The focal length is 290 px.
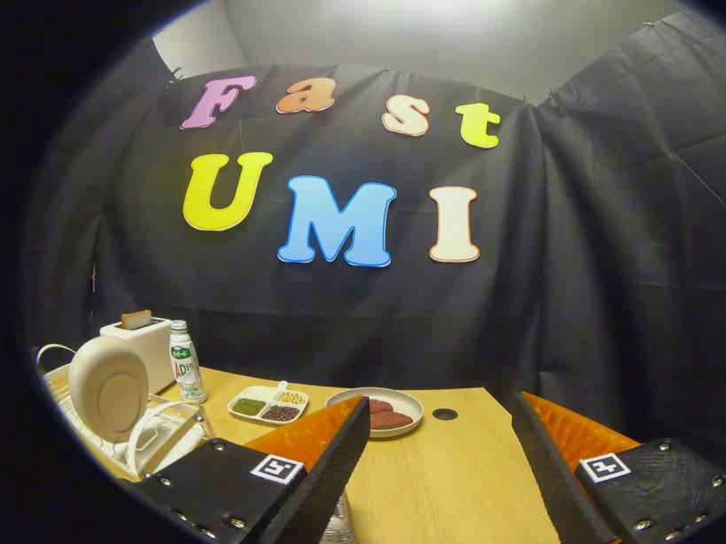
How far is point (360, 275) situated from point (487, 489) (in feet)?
2.386

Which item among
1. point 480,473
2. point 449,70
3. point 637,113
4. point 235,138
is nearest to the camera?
point 480,473

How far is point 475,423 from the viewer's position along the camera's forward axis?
41.1 cm

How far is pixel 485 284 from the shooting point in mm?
858

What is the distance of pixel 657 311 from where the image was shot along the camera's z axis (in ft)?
1.383

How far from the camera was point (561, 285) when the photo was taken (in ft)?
2.528

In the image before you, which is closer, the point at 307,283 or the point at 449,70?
the point at 307,283

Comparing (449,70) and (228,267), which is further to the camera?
(449,70)

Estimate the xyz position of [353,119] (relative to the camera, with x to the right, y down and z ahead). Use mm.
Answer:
(-79, -656, 957)

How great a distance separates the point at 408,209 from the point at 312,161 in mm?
387

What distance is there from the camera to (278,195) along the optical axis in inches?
35.12

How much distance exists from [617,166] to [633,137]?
0.467ft

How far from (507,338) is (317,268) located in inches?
25.91

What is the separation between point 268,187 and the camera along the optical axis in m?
0.893

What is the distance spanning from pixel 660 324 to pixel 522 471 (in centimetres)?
56.4

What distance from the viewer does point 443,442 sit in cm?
36.8

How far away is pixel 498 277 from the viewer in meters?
0.870

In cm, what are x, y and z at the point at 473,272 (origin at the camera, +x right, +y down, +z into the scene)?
(35.4, 0.0, 88.1)

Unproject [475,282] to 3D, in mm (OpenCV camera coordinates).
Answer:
(356, 36, 871)

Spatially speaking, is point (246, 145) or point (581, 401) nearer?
point (581, 401)

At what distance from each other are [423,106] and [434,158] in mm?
311

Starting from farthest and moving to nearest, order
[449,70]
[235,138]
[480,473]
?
[449,70], [235,138], [480,473]

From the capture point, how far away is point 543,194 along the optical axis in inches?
35.43
